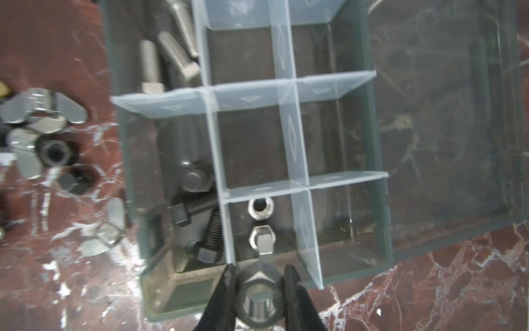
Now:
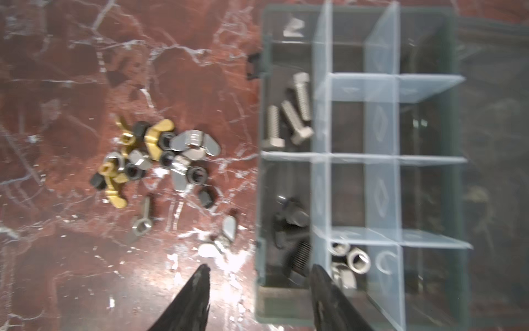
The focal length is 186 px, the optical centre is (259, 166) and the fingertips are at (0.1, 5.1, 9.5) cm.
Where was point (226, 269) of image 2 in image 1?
[128, 263]
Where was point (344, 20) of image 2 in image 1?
out of view
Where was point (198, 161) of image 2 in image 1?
[58, 133]
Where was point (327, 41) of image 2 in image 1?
out of view
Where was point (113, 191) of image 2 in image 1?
out of view
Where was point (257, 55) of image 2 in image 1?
out of view
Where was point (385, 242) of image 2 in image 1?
[295, 189]
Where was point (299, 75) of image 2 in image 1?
out of view
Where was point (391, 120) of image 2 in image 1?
[285, 35]
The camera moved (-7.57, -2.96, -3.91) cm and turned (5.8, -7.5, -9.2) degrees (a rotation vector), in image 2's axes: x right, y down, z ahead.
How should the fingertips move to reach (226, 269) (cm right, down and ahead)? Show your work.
Same point in image 1: (128, 263)
Lens distortion: small
Corrected for the turn = (128, 263) rotated by (-5.8, 7.5, 9.2) degrees = (142, 259)
Parallax in x = 142 - 226 = -84 px
Pixels from centre = 142 - 259 = -117 px
Depth = (focal length * move right - pixels from centre * move ahead) / parallax = (186 * (-7.57) - (-117) * (-3.91)) / (-84) = (-1408.02 - 457.47) / (-84) = -1865.49 / (-84) = 22.2 cm
Right of the camera: about -4.0 cm
Down from the camera: about 11.4 cm
Offset = (right, down, depth) - fingertips = (-4.0, 11.4, 22.2) - (0.1, 5.1, 9.5) = (-4.1, 6.3, 12.7) cm
Is that point where the fingertips would close? no
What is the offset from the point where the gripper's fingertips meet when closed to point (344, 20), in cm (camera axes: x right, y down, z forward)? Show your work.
Same point in image 1: out of view, so can't triangulate
Depth: about 20.6 cm
Right of the camera: about 9.5 cm
Down from the camera: about -15.0 cm
Offset = (right, down, depth) - fingertips = (9.5, -15.0, 20.6) - (0.1, 5.1, 9.5) = (9.4, -20.1, 11.1) cm
Is that point where the fingertips would close? no
